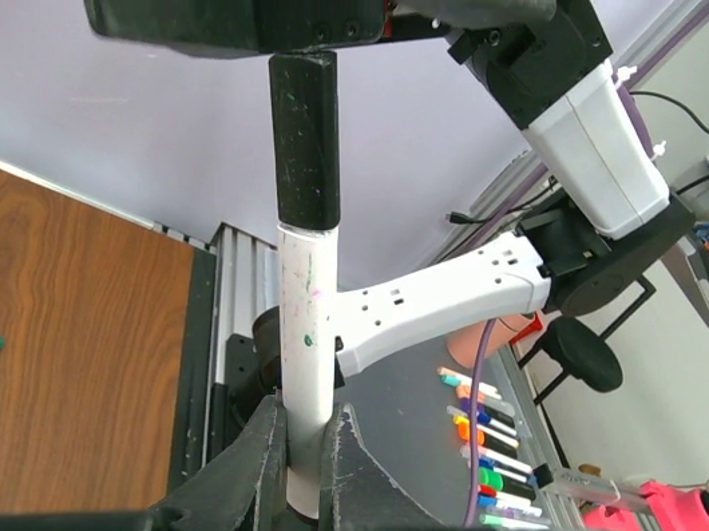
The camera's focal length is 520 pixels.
(1) How wide should I open the fingers to get around the black cap? No need to be exact. Tell me briefly.
Solution: Around 1 centimeter across.
(2) Could you work out the distance between the black cap at x=305, y=141 and the white-barrelled pen at x=309, y=335? No need to be exact. Answer in a sentence.
Solution: My estimate is 4 centimeters.
(3) Report the depth value at the black cap. No need to be exact. Tell me briefly.
Solution: 9 centimeters from the camera.
(4) How long is the black cap, measured along its longest visible side? No need to be exact. Tell me briefly.
Solution: 3 centimeters, roughly.
